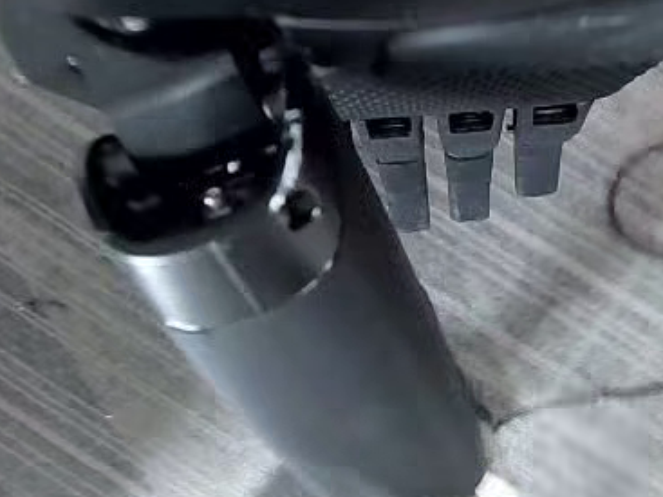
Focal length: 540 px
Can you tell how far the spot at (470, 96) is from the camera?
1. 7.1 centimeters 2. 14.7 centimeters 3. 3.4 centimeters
1.
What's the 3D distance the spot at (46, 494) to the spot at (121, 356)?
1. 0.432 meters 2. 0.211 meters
2.
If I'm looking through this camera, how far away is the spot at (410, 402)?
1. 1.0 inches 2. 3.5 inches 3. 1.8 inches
2.
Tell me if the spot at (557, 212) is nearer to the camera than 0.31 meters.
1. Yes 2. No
2.
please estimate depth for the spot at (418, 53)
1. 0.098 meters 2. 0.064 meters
2.
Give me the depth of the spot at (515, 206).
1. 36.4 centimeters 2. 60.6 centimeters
2.
